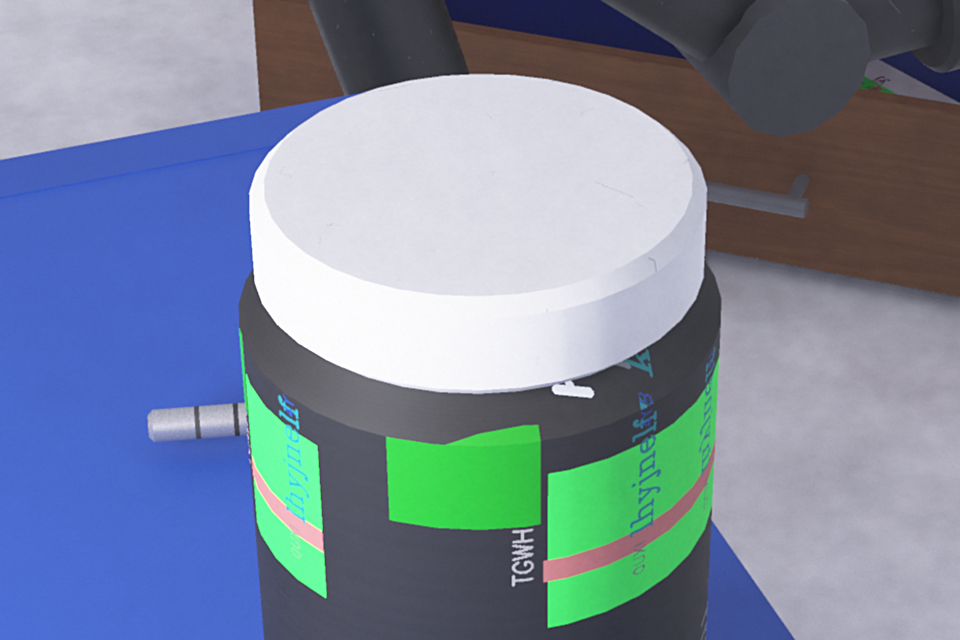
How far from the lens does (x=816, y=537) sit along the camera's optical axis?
131.6 centimetres

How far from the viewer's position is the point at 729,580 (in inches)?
18.41

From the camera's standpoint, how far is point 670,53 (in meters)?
1.712

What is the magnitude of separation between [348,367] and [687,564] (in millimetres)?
62

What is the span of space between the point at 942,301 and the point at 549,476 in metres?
1.189

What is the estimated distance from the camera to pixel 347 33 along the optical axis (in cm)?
96.4

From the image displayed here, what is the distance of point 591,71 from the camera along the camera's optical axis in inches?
58.47

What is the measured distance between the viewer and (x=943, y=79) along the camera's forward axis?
1.649 meters

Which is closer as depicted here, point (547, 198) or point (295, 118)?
point (547, 198)

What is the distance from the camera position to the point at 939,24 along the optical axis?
3.479ft

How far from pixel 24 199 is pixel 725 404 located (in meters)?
0.868

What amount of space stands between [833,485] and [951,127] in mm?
219

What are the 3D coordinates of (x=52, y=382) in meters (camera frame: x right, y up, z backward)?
(-0.087, -0.013, -0.522)

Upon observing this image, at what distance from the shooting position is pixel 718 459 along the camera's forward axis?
1371 millimetres

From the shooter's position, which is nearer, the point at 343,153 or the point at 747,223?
the point at 343,153

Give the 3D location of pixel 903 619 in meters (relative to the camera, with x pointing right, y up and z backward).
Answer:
(0.208, -0.147, -1.262)

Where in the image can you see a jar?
(481,369)
